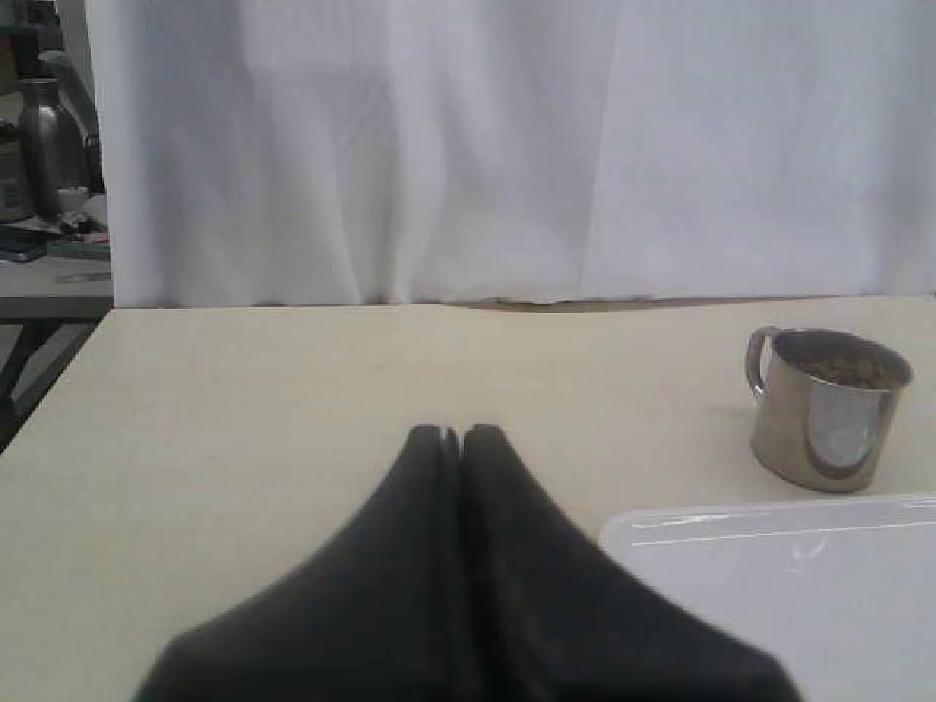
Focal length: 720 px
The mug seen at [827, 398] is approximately 3.8 inches in width.
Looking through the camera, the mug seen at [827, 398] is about 17.2 inches away.
